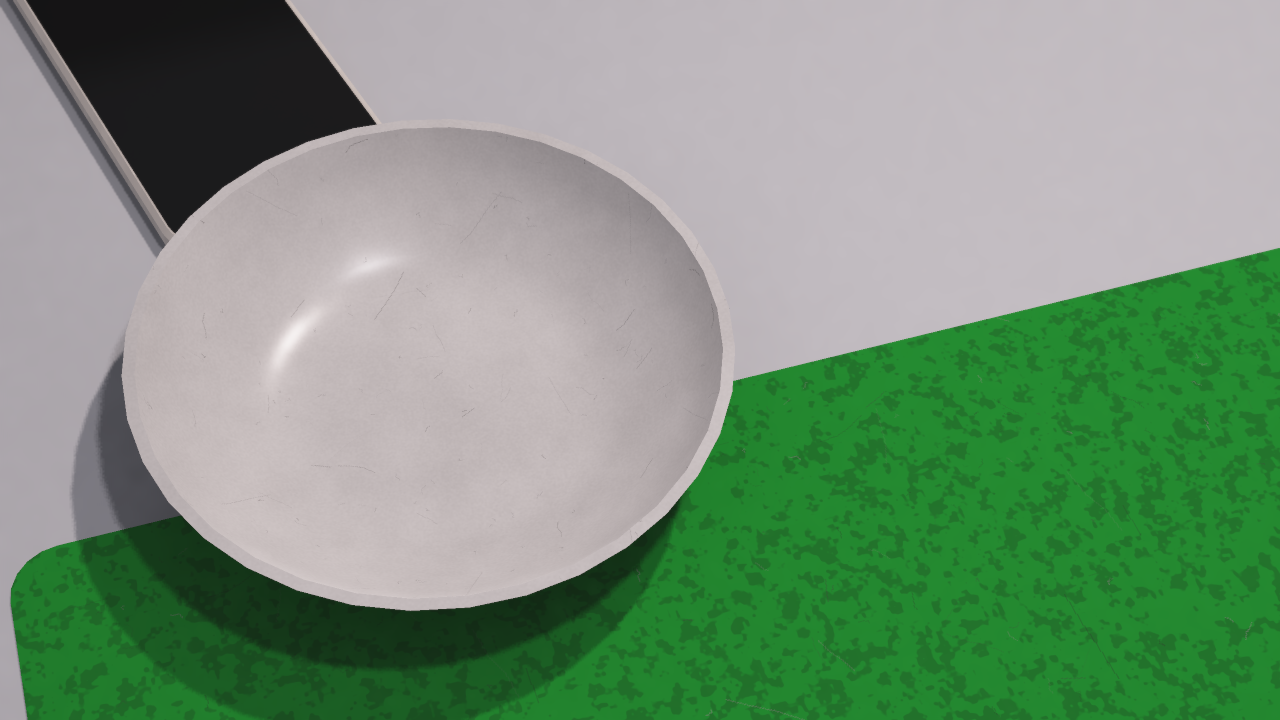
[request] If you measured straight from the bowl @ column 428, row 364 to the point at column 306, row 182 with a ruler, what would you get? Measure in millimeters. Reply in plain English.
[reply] It comes to 59 millimetres.
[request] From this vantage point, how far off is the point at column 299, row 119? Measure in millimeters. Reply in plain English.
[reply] 520 millimetres from the camera.
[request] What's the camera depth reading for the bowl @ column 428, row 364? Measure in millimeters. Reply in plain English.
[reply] That's 476 millimetres.
